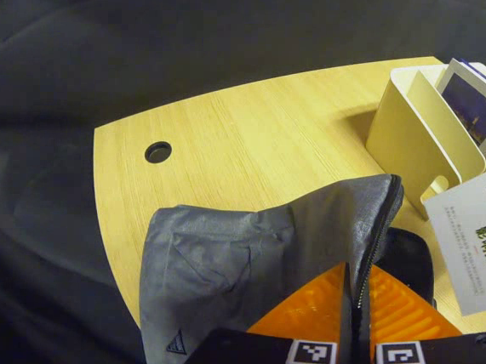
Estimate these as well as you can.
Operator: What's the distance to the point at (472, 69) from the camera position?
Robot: 29.5 centimeters
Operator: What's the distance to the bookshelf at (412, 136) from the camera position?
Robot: 35.8 centimeters
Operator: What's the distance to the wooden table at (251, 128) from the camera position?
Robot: 54.7 centimeters
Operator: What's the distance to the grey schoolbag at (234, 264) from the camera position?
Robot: 35.8 centimeters
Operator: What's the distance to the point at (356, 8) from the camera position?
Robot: 46.7 centimeters
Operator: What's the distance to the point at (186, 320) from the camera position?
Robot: 30.5 centimeters
